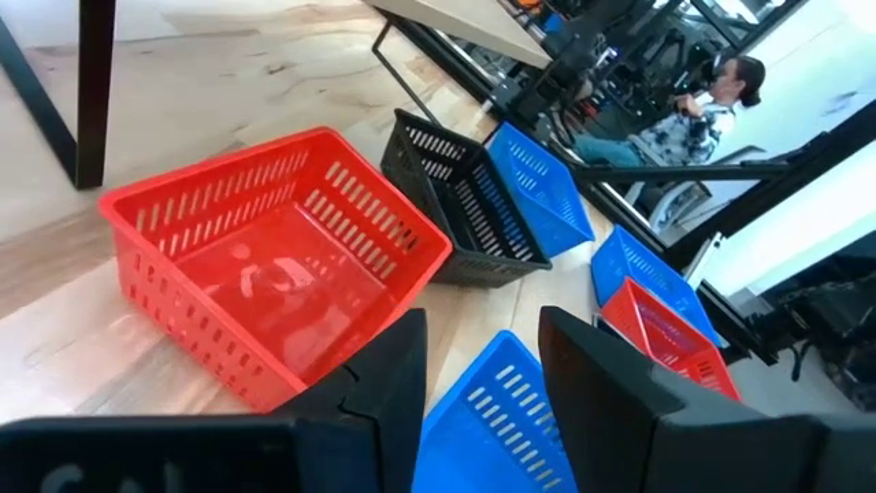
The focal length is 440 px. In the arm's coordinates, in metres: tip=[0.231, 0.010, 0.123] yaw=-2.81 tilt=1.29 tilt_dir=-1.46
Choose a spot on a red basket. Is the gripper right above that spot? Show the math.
Red basket: at (275, 267)
Going straight down, the gripper lands: below the picture
Error right in the picture ≈ -0.031 m
Error up in the picture ≈ 0.125 m
Picture right, in the arm's axes = (cos(yaw), sin(yaw)) = (cos(-2.81), sin(-2.81)) = (-0.946, -0.326)
Picture up, in the arm's axes = (-sin(yaw), cos(yaw)) = (0.326, -0.946)
Move = error right · picture right + error up · picture up = -0.031 · (-0.946, -0.326) + 0.125 · (0.326, -0.946) = (0.070, -0.108) m
Goal = tip + move = (0.231, 0.010) + (0.070, -0.108) = (0.301, -0.098) m
Length of the move = √(0.070² + (-0.108)²) = 0.129 m
Lined up (within 0.02 m)? 0.129 ≥ 0.02, so no
